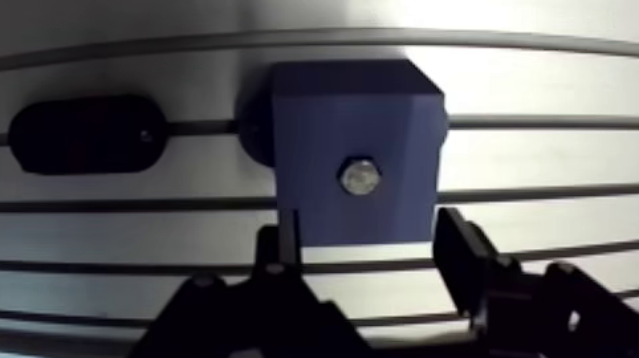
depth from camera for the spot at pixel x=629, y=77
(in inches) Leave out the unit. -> 11.2
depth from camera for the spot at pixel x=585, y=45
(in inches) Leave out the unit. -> 11.1
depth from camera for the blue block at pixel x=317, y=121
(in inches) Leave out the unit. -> 8.5
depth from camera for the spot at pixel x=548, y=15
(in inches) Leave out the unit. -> 10.5
